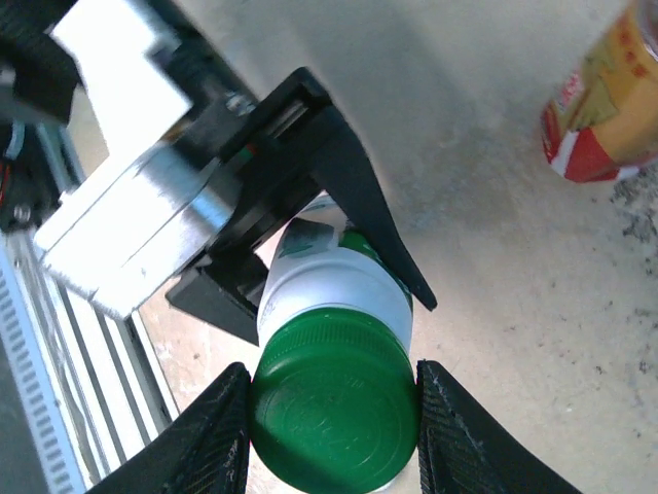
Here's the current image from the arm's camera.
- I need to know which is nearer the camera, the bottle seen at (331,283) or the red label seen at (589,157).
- The bottle is nearer.
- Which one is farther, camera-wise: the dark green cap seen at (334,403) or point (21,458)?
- I think point (21,458).
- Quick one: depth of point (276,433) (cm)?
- Roughly 8.8 cm from the viewpoint.
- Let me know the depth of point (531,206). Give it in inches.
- Point (531,206) sits about 11.3 in away.
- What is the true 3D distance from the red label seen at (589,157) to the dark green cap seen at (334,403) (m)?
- 0.229 m or so.
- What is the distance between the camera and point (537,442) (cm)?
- Roughly 27.4 cm.
